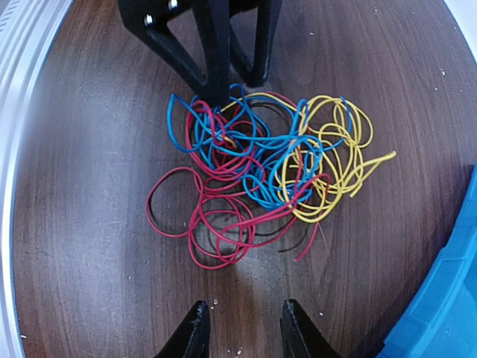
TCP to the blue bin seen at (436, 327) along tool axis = 1.8cm
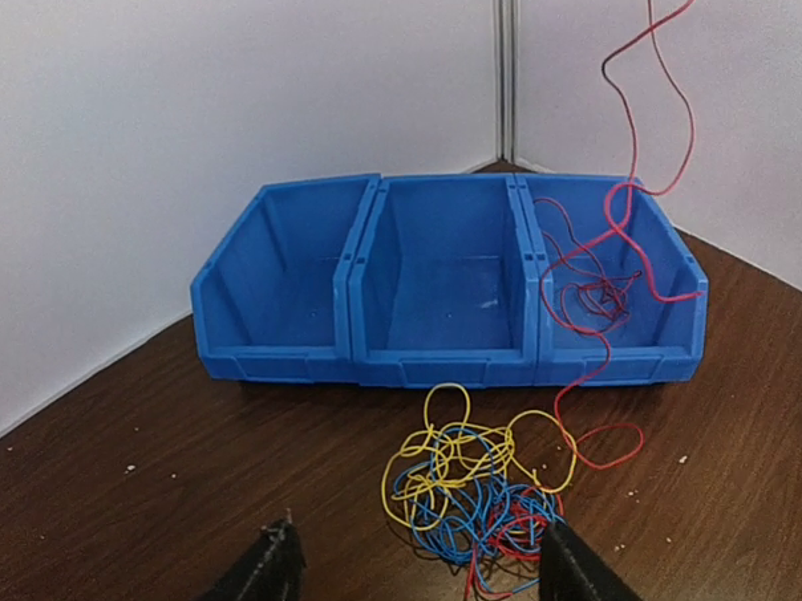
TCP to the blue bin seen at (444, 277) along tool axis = 43.9cm
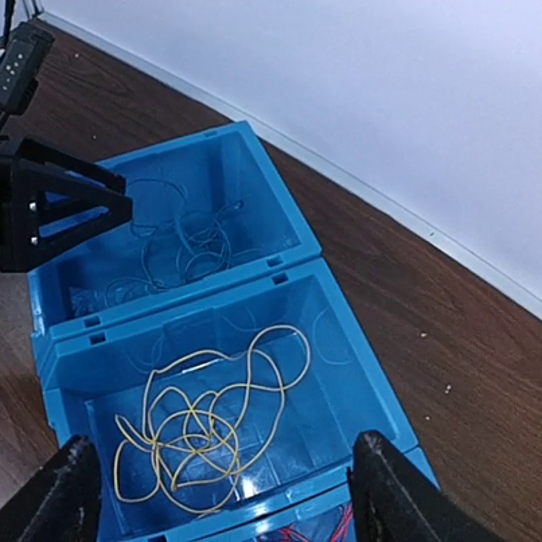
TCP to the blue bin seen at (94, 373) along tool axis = 19.2cm
